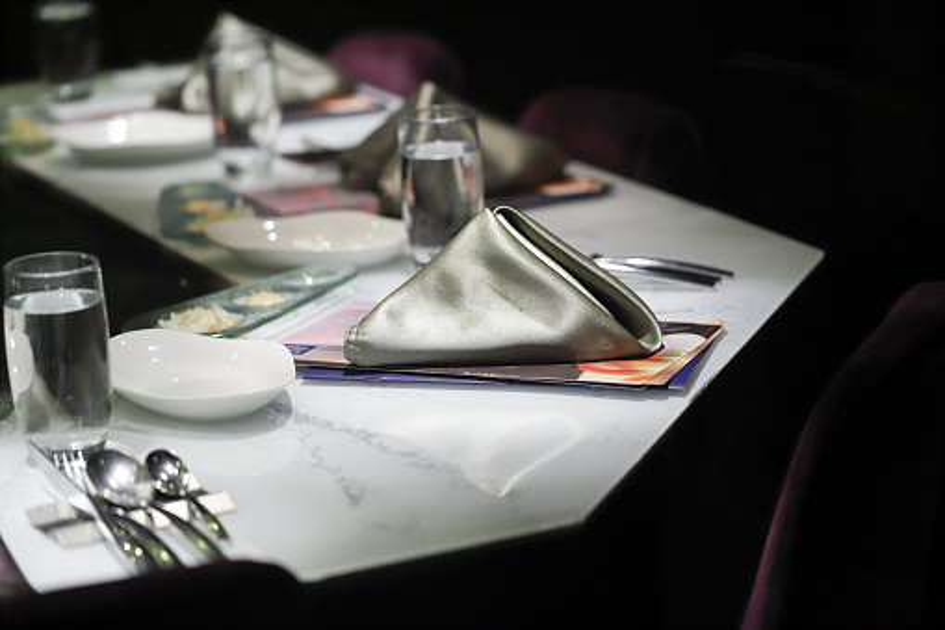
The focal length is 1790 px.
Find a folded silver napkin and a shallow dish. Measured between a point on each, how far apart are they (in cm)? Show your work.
Folded silver napkin: pixel (504, 303), depth ~ 133.1 cm
Shallow dish: pixel (244, 305), depth ~ 144.0 cm
Gap in the image plane ~ 20.7 cm
Depth gap = 144.0 - 133.1 = 10.9 cm
Total distance = sqrt(gap in the image plane**2 + depth gap**2) = sqrt(20.7**2 + 10.9**2) = 23.4 cm
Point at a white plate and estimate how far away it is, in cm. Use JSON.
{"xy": [312, 238], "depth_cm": 162.2}
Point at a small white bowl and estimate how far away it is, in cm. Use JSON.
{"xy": [197, 372], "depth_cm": 130.1}
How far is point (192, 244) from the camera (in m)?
1.680
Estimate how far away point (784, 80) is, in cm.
199.1
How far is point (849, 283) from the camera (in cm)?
209.4
